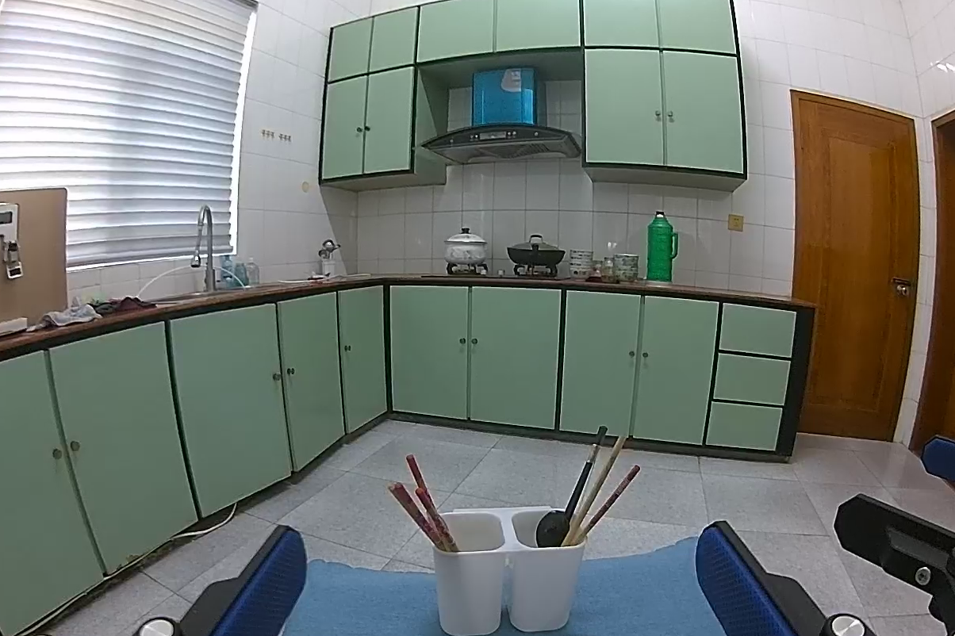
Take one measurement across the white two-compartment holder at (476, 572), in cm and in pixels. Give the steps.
Actual size ≈ 13.9 cm
Edge pixels: (435, 574), (579, 567)
Size in the image = √((579 - 435)² + (574 - 567)²) = 144 px
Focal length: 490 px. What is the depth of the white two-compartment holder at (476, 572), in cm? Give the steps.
Distance from the camera = focal length × actual size / size in the image = 490 × 13.9 / 144 = 47.3 cm
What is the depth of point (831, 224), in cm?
214.3
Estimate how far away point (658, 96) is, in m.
1.901
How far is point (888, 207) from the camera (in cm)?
198.7
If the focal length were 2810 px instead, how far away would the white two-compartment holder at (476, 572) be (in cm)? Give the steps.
Distance from the camera = focal length × actual size / size in the image = 2810 × 13.9 / 144 = 271.2 cm
